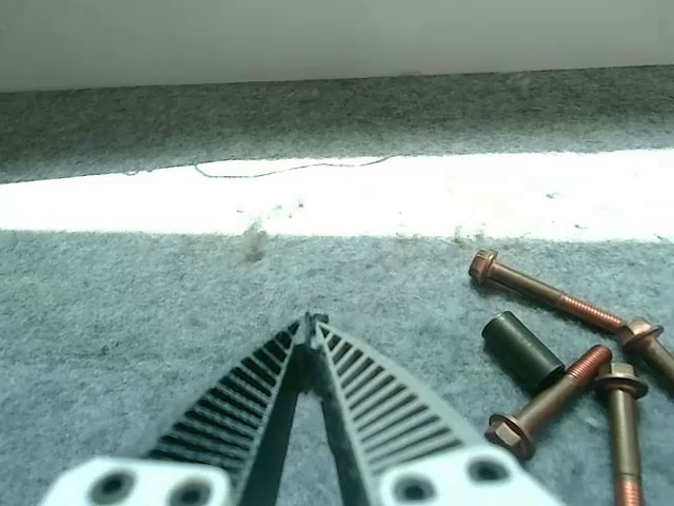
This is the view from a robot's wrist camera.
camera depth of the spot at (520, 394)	8.3 in
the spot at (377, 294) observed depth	10.1 in
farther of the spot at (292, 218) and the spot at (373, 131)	the spot at (373, 131)
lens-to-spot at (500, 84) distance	16.1 in
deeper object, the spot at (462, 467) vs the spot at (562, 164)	the spot at (562, 164)
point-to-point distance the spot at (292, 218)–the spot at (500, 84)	9.2 in
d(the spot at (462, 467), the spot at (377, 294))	7.2 in
